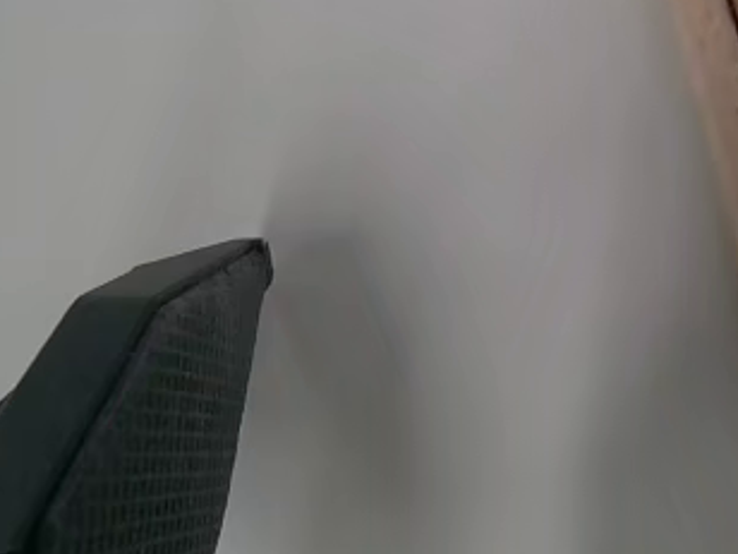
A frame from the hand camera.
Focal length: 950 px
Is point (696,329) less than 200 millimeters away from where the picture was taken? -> yes
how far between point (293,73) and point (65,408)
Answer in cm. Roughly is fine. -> Looks like 6 centimeters.
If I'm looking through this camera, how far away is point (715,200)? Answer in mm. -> The camera is 100 millimeters from point (715,200).
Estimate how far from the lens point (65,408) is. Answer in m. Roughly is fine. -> Roughly 0.07 meters.
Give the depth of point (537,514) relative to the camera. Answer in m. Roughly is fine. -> That's 0.10 meters.
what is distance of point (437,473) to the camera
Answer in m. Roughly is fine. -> I'd estimate 0.10 meters.
